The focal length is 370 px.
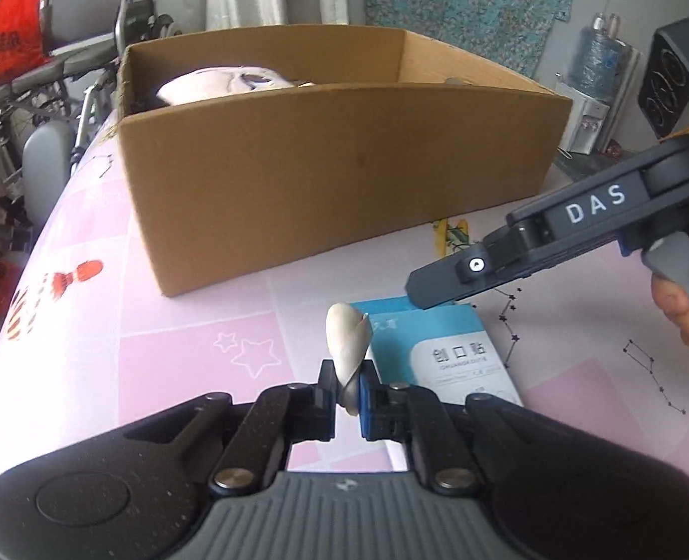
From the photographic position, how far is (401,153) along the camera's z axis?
0.24 metres

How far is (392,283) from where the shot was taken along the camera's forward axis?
0.26 m

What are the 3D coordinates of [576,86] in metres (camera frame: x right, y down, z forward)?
(1.383, -1.155, 1.680)

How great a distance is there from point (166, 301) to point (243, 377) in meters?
0.08

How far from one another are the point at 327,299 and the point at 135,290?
139mm

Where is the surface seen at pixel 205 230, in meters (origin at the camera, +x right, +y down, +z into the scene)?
(-0.084, -0.030, 0.212)

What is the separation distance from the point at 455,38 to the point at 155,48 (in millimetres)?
1706

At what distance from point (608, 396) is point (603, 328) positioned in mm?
67

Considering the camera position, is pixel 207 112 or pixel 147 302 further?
pixel 147 302

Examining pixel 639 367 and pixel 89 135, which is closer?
pixel 639 367

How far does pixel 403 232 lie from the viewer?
304mm

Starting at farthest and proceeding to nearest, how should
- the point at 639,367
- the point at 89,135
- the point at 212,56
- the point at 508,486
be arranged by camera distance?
the point at 89,135 → the point at 212,56 → the point at 639,367 → the point at 508,486

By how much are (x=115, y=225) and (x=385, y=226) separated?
0.23m

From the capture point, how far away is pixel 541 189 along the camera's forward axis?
38.4 cm

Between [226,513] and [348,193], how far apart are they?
0.22m

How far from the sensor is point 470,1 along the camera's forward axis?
1.38 metres

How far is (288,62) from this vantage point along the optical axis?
43.4 centimetres

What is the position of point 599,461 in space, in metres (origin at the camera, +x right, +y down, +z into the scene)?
(0.052, 0.037, 0.056)

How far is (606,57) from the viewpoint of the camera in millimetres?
1428

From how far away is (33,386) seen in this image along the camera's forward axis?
17.2 cm

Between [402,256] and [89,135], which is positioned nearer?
[402,256]

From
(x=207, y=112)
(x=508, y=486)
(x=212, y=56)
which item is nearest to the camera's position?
(x=508, y=486)

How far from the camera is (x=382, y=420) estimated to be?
3.86 inches
